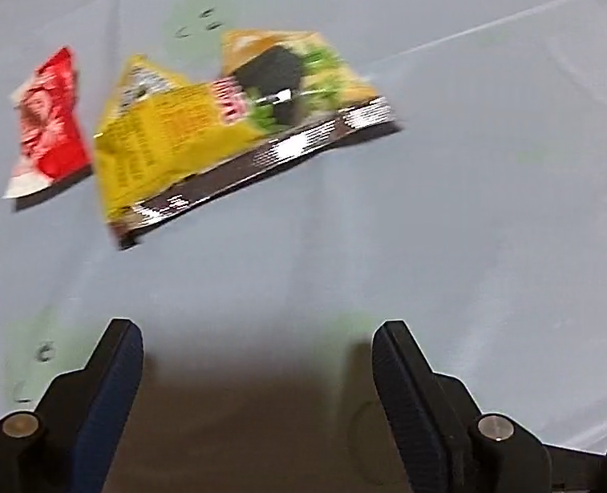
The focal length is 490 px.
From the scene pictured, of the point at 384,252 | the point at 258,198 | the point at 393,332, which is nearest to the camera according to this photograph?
the point at 393,332

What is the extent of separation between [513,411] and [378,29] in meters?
0.167

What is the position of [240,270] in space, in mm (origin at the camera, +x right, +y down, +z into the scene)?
(-21, 8, 166)

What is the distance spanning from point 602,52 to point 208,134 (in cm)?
16.8

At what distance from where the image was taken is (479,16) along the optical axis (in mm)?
196

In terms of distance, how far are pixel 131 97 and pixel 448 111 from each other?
0.402ft

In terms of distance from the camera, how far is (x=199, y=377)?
0.497 feet

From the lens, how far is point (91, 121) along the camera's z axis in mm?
223

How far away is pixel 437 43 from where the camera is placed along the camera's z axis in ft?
0.637

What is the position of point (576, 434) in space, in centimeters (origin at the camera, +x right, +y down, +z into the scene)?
(7.8, 5.4, 11.7)

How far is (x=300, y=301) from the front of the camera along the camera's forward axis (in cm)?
15.6

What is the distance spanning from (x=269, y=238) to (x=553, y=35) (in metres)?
0.150

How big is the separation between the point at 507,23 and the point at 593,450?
17.3 cm

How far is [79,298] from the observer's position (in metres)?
0.175

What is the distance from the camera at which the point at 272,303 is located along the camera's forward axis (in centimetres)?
15.8

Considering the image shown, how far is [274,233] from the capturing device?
170 millimetres

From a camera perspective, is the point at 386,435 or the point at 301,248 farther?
the point at 301,248

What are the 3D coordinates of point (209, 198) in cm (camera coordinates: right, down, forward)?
(-3.5, -1.8, 18.3)

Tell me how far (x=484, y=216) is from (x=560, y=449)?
9.0 cm

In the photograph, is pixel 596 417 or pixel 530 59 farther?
pixel 530 59

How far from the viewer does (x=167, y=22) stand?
248 millimetres

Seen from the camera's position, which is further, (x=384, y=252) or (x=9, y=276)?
(x=9, y=276)

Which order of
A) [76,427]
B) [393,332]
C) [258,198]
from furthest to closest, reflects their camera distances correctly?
[258,198] > [393,332] > [76,427]
